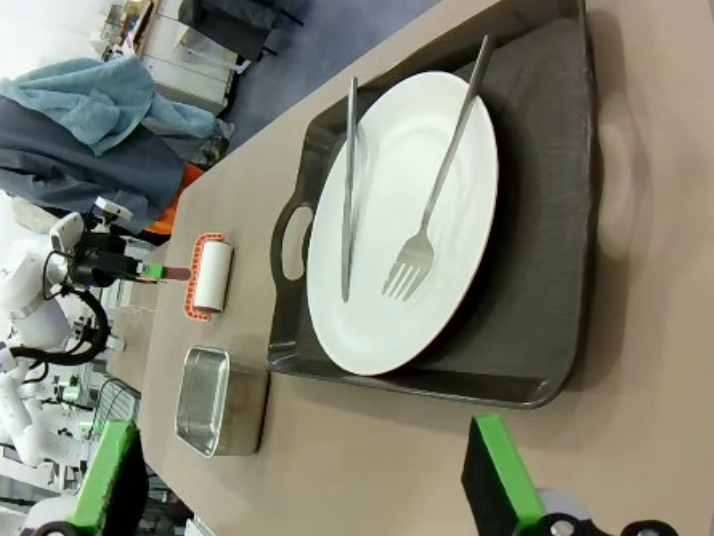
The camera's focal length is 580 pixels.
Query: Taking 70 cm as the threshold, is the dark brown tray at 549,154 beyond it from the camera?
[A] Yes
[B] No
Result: [B]
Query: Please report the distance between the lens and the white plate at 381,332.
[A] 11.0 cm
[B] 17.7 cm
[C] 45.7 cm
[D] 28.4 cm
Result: [C]
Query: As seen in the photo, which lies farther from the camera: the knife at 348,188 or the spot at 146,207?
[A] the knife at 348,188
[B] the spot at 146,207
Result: [B]
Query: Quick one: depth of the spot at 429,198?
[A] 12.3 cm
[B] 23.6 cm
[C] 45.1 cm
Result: [C]
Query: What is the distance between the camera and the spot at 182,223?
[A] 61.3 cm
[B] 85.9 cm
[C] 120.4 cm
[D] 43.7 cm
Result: [C]
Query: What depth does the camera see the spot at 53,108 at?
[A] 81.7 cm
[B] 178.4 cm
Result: [B]
